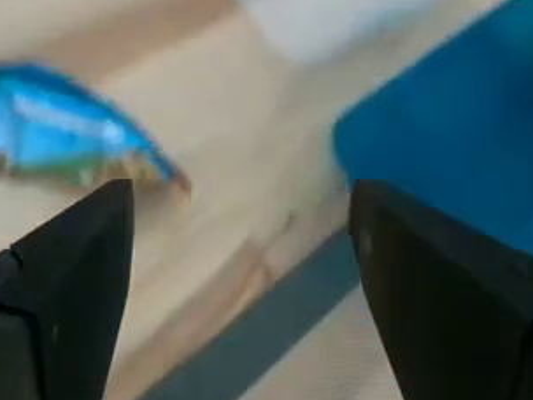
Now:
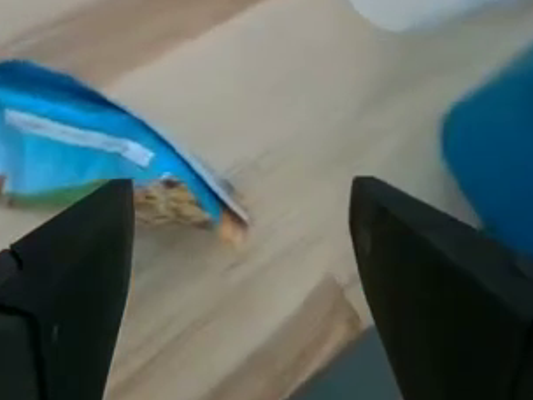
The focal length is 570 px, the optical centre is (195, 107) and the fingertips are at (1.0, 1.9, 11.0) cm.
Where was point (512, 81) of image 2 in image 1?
[385, 97]
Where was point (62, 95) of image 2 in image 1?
[56, 92]
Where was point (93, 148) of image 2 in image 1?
[79, 129]
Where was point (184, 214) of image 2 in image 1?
[148, 174]
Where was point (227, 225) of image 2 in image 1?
[175, 191]
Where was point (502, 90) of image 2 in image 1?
[371, 100]
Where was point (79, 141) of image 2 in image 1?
[69, 125]
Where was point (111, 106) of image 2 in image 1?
[92, 101]
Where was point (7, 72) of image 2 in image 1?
[17, 74]
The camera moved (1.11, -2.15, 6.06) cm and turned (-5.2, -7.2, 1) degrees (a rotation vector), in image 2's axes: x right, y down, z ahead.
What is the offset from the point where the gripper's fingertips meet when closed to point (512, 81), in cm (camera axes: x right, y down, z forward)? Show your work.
Same point in image 1: (385, 97)
Lens distortion: too large to triangulate
Estimated depth ≈ 17.7 cm
Right of the camera ≈ 10.0 cm
Down from the camera ≈ -0.8 cm
Offset = (right, down, depth) − fingertips = (10.0, -0.8, 17.7) − (1.0, 1.9, 11.0) = (9.0, -2.7, 6.7) cm
Would the fingertips close on that exact spot? no
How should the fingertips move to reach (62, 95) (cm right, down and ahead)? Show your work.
Same point in image 1: (56, 92)
Lens distortion: small
Corrected for the turn = (56, 92) rotated by (5.2, 7.2, -1) degrees = (129, 43)
Disparity in x = 129 − 62 = 67 px
Pixels from centre = 129 − 195 = -66 px
Depth = (focal length × move right − pixels from centre × move ahead) ÷ disparity = (570 × 1.11 − (-66) × 6.06) ÷ 67 = (632.7 − (-399.96)) ÷ 67 = 1032.66 ÷ 67 = 15.4 cm
Right of the camera = (x − centre x) × depth ÷ focal length = (62 − 195) × 15.4 ÷ 570 = -3.6 cm
Down from the camera = (y − centre y) × depth ÷ focal length = (95 − 107) × 15.4 ÷ 570 = -0.3 cm
Offset = (right, down, depth) − fingertips = (-3.6, -0.3, 15.4) − (1.0, 1.9, 11.0) = (-4.6, -2.2, 4.4) cm
Would the fingertips close on that exact spot? no
